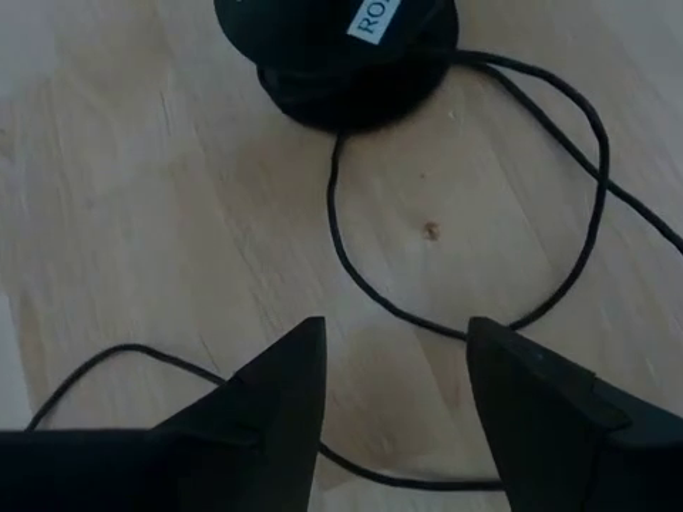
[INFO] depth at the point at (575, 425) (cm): 6.2
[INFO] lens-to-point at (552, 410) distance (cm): 6.8
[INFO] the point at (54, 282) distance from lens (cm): 16.5
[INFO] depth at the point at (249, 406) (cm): 6.5
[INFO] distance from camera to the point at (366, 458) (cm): 13.3
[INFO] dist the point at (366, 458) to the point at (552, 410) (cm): 7.8
